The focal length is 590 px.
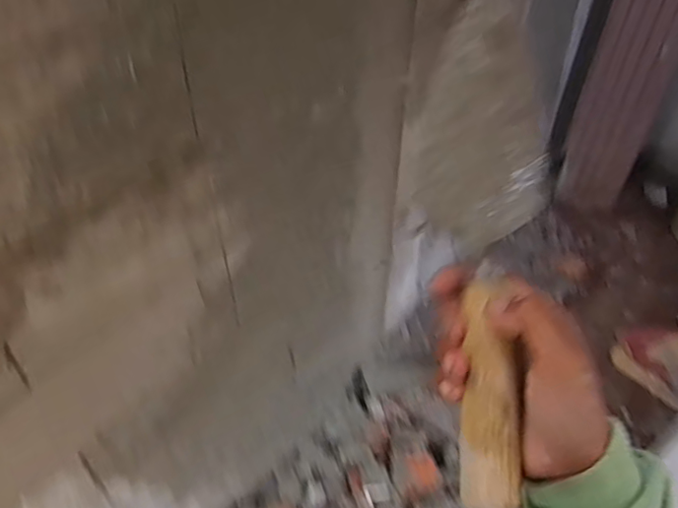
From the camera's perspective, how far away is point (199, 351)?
105.0cm

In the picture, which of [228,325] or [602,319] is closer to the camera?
[228,325]

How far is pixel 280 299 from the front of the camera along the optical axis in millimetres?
1174

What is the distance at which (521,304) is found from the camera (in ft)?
1.019

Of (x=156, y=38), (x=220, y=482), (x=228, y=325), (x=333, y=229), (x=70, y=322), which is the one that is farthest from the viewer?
(x=220, y=482)

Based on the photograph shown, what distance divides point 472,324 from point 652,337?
1.738 metres

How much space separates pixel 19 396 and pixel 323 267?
61.0 centimetres

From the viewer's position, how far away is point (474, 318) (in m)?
0.332

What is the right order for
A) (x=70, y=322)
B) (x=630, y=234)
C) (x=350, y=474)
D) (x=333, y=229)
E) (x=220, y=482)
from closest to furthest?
(x=70, y=322), (x=333, y=229), (x=220, y=482), (x=350, y=474), (x=630, y=234)

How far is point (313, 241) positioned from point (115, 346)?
0.419 m

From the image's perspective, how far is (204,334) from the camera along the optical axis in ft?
3.391

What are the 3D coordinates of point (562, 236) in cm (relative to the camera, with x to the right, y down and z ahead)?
(84.6, -6.5, 214.5)

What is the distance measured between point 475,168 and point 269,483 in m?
1.397

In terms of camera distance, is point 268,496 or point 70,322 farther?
point 268,496

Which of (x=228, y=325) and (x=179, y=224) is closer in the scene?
(x=179, y=224)

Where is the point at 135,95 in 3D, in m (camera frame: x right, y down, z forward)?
(-0.223, -0.177, 0.676)

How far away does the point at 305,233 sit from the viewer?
1.121 meters

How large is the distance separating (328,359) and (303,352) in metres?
0.331

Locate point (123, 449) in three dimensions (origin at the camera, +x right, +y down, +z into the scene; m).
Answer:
(-0.343, 0.315, 1.017)

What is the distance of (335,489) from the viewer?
5.059ft

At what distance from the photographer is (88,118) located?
64.8 cm

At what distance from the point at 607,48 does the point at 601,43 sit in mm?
25

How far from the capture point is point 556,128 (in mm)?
2079
